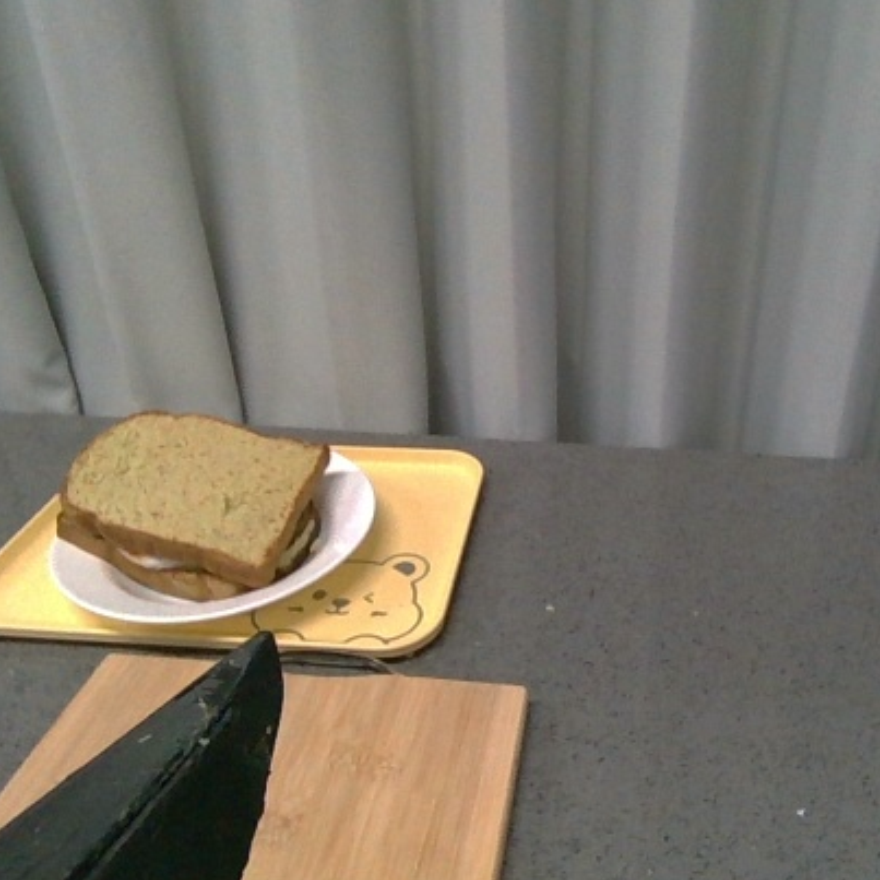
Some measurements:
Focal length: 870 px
> does the gripper need to shift right to line up with the cutting board seen at (x=376, y=859)
no
> Gripper frame: the cutting board seen at (x=376, y=859)'s up/down offset from the tool axis, in cm?
down 26.0
> how much further forward from fingertips to the cutting board seen at (x=376, y=859)
(Unit: cm)
15.7
